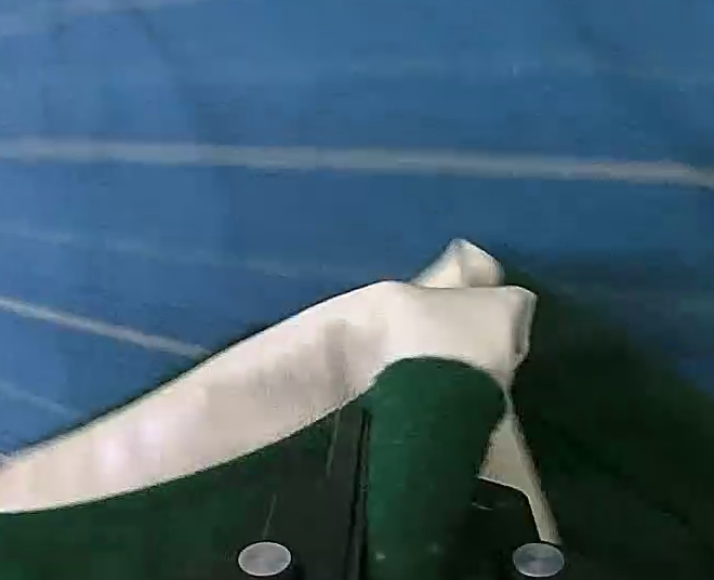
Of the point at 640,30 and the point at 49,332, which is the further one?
the point at 49,332

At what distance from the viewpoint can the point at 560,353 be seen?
17.0 cm

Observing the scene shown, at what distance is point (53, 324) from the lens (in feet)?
0.82

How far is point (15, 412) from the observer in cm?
25.6

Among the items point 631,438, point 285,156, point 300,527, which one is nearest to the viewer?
point 300,527

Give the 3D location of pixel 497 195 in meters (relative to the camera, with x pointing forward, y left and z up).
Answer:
(0.188, -0.040, 0.027)

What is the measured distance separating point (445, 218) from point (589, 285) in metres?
0.05

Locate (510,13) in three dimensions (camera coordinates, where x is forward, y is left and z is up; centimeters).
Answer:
(19.1, -4.6, 8.4)

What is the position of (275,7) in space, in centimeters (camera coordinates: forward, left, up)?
(22.3, 3.0, 10.0)

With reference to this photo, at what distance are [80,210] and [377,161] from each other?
12.5 cm

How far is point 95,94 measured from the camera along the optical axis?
254 millimetres

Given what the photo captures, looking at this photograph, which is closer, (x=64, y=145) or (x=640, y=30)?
(x=640, y=30)

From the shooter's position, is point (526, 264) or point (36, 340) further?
point (36, 340)

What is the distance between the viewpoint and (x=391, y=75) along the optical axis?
204 mm

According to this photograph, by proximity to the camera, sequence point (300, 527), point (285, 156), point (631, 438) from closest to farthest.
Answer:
point (300, 527)
point (631, 438)
point (285, 156)

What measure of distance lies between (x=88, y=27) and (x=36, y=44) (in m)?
0.04

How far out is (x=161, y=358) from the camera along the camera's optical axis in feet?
0.75

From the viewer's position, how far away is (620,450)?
155 mm

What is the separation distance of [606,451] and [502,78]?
0.11 m

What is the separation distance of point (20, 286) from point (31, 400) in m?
0.05

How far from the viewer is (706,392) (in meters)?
0.16

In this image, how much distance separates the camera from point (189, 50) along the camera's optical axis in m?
0.24
